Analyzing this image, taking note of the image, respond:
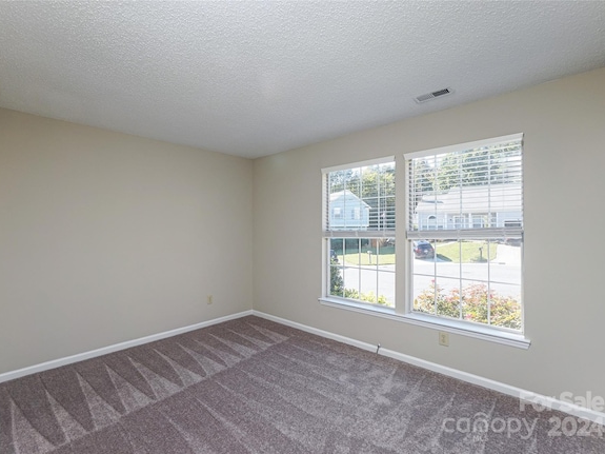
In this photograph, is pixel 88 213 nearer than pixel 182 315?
Yes

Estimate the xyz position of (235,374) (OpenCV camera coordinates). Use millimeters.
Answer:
(-627, 1360, 2767)

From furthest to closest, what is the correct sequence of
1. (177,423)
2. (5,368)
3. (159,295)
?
(159,295) → (5,368) → (177,423)

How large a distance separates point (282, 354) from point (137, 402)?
1406mm

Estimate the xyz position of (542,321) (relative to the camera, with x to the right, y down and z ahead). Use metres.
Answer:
(1.82, 0.72, 2.37)

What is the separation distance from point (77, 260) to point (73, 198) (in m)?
0.64

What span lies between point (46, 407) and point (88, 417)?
0.42 m

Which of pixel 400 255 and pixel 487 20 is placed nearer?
pixel 487 20

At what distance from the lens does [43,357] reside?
278cm

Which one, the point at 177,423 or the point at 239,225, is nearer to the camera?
the point at 177,423

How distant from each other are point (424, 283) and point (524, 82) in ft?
6.14

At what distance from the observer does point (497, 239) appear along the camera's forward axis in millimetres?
2646

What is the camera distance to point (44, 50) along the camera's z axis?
1.80 metres

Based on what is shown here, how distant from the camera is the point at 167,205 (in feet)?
12.3

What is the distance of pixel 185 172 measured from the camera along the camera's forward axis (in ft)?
12.9

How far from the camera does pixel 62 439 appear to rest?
74.1 inches

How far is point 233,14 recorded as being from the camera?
1.54 metres

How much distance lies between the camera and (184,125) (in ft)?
10.4

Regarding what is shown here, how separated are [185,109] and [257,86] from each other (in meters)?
0.82

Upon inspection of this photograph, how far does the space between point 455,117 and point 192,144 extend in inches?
119

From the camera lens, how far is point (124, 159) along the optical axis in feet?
11.1

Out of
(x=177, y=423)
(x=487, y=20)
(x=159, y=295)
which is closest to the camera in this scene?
(x=487, y=20)

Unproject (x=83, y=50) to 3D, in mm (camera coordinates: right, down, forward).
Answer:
(-1349, -1088, 1807)
